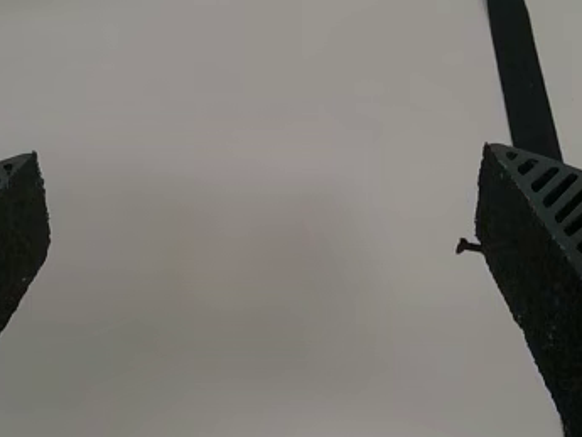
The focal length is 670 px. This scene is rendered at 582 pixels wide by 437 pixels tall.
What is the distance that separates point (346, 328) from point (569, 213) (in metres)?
0.199

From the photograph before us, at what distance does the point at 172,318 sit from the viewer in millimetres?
292

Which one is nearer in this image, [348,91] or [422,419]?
[422,419]

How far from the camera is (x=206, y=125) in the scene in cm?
35.2

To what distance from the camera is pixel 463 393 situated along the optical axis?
271 millimetres

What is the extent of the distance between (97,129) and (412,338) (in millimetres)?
196

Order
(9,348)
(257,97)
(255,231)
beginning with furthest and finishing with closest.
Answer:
1. (257,97)
2. (255,231)
3. (9,348)

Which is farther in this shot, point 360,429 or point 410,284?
point 410,284

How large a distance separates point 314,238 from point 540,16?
210mm

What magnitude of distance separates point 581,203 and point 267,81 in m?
0.290

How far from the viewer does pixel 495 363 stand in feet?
0.909

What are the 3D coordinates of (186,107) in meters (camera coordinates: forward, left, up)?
(0.360, 0.057, 0.061)

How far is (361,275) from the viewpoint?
301 millimetres

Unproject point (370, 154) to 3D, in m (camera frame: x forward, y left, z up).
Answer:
(0.339, -0.041, 0.033)

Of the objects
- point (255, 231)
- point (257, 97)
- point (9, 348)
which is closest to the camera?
point (9, 348)

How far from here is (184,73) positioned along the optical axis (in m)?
0.374

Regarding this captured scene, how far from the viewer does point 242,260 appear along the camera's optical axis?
307 millimetres

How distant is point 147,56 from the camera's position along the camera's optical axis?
0.383 metres

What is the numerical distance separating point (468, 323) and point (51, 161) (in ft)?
0.720

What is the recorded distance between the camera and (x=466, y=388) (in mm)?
272

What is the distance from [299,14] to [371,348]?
0.710 feet

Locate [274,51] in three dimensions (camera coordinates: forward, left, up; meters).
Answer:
(0.382, 0.010, 0.098)
